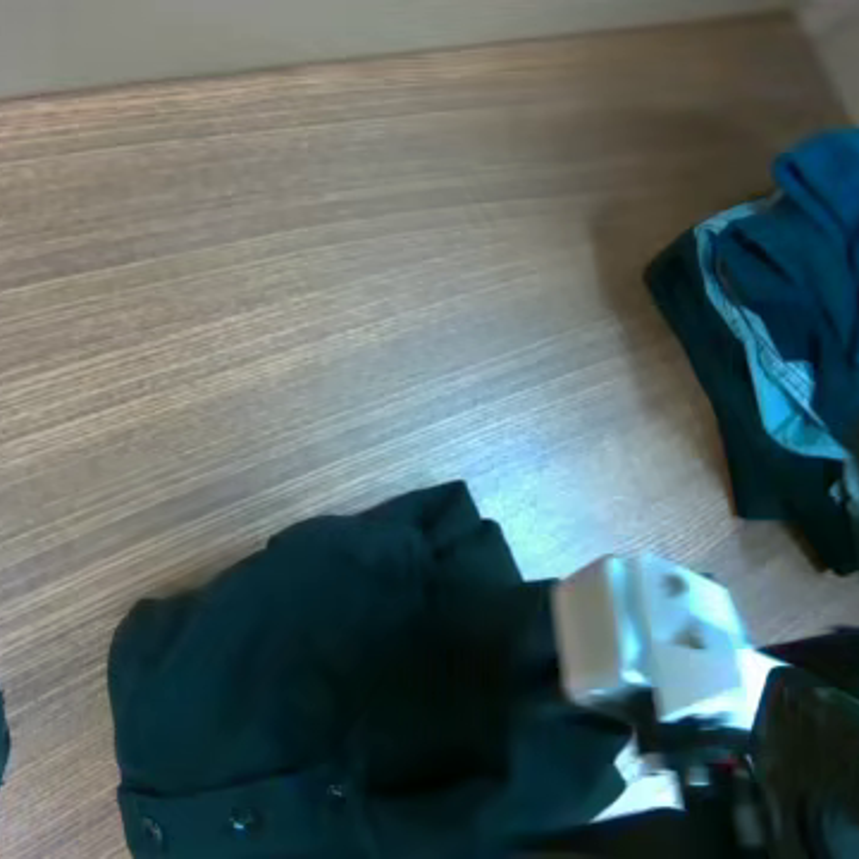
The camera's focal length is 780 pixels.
<question>Left/right offset of the garment near x=316, y=645 with respect to the end effector? In centimetres, please. Count right as positive.</question>
<answer>-2.9</answer>
<question>How far to go forward till I'm level with the garment near x=316, y=645? In centimetres, please.</question>
<answer>18.9</answer>
